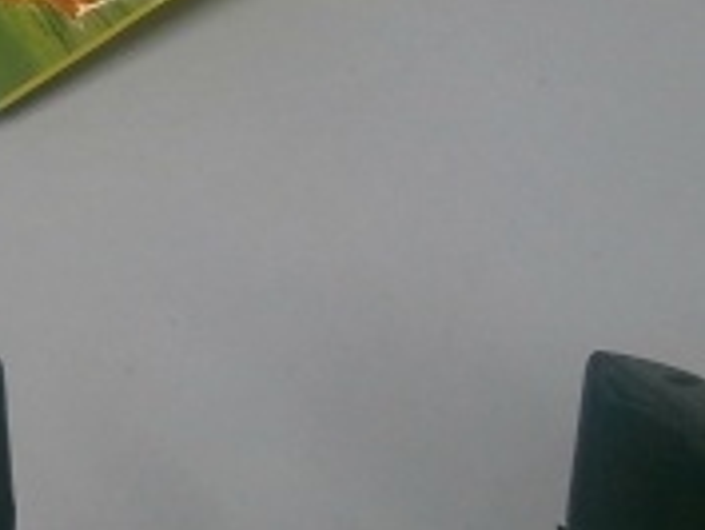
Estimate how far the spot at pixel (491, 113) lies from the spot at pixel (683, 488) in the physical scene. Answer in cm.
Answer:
13.0 cm
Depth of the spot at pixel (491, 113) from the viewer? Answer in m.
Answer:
0.200 m
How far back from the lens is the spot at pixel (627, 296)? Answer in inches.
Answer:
6.5 in
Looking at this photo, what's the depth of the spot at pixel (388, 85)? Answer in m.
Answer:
0.209 m
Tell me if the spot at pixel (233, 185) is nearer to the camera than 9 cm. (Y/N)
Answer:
N
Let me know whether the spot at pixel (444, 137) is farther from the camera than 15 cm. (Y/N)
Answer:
Y
